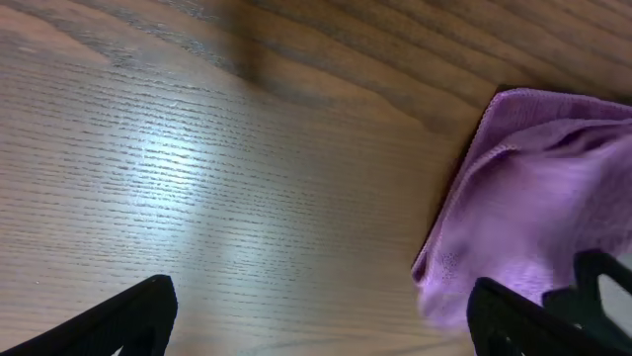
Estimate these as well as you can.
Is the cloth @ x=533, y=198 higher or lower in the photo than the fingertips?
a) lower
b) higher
b)
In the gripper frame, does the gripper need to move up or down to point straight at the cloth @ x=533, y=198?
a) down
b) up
a)
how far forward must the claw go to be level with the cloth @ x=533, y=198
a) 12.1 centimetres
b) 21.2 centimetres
a)
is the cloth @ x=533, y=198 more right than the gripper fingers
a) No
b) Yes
b)
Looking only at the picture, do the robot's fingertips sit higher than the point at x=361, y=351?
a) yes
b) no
a)
